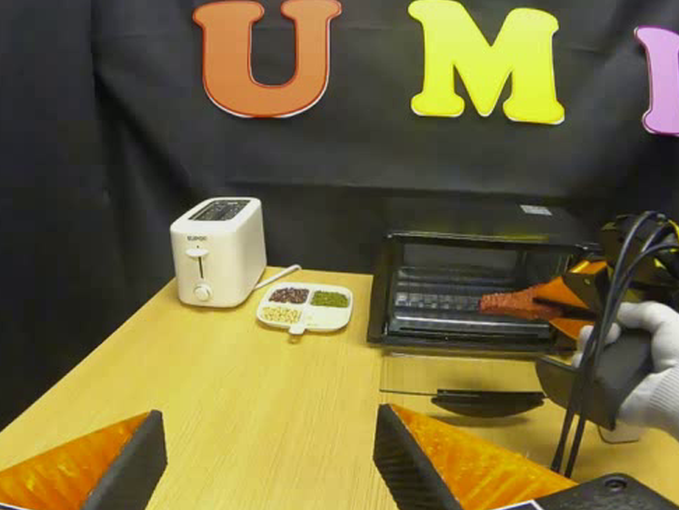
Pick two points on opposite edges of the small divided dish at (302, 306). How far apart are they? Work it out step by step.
Real size ≈ 14.9 cm
Opposite edges: (256, 308), (351, 308)
Size in the image = 351 − 256 = 95 px
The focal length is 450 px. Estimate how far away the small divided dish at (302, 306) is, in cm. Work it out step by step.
Depth = focal length × real size / size in the image = 450 × 14.9 / 95 = 70.6 cm
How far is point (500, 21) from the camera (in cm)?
72.6
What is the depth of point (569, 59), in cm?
71.2
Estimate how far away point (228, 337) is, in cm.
63.1
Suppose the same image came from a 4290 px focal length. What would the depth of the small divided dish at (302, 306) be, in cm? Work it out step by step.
Depth = focal length × real size / size in the image = 4290 × 14.9 / 95 = 672.9 cm
